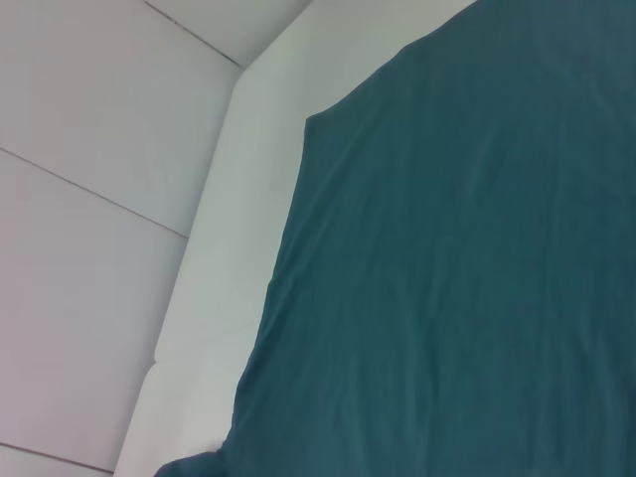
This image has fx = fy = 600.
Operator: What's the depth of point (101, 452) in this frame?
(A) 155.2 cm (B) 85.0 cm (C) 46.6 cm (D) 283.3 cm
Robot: (B) 85.0 cm
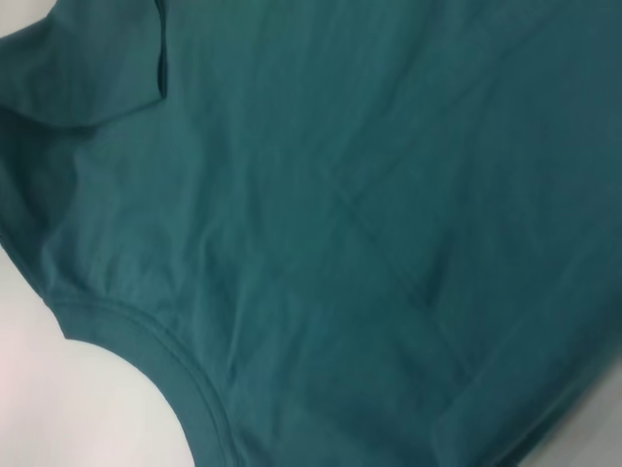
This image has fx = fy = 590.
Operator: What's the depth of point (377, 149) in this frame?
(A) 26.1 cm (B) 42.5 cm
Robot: (A) 26.1 cm
